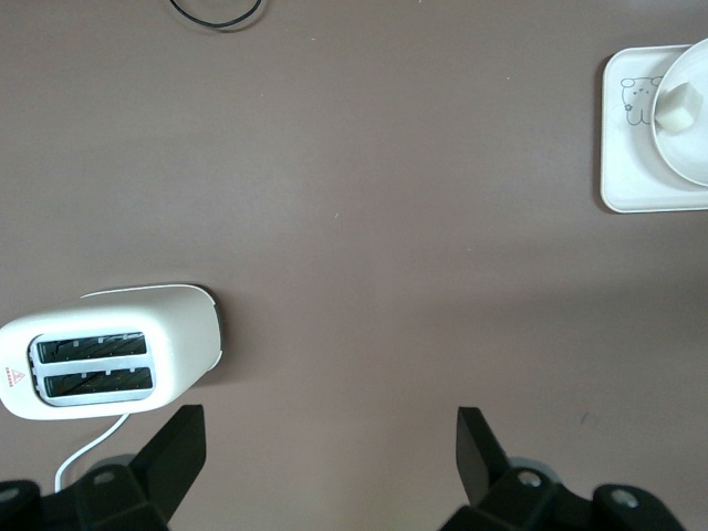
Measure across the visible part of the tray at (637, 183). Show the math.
Physical span ~ 22.1 cm
Edges: (647, 48), (655, 210)
Span in the image = sqrt((655 - 647)**2 + (210 - 48)**2) = 162 px
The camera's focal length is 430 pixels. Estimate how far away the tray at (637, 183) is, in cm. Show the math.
Depth = focal length * physical span / span in the image = 430 * 22.1 / 162 = 58.7 cm
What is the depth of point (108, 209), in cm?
62.7
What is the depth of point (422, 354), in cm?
64.1
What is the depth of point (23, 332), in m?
0.488
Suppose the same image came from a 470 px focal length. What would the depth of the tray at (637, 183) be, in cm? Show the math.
Depth = focal length * physical span / span in the image = 470 * 22.1 / 162 = 64.1 cm
